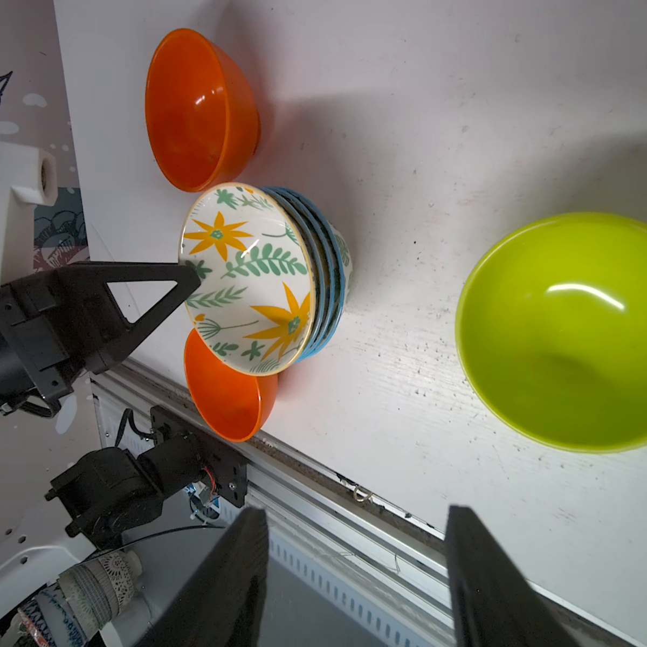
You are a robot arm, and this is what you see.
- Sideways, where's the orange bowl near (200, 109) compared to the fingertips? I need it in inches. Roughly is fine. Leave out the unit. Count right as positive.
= -6
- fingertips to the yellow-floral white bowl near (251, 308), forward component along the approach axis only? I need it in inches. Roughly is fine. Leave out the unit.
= 8
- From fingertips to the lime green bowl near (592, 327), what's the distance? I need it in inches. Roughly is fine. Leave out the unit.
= 7
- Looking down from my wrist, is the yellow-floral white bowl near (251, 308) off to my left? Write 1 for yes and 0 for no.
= 1
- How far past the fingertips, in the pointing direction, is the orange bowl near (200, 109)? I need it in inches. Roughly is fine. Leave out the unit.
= 12
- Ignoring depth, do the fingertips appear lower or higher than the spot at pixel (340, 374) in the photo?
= lower
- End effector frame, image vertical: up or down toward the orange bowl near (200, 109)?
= up
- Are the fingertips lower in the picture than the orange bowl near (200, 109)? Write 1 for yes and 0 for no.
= 1
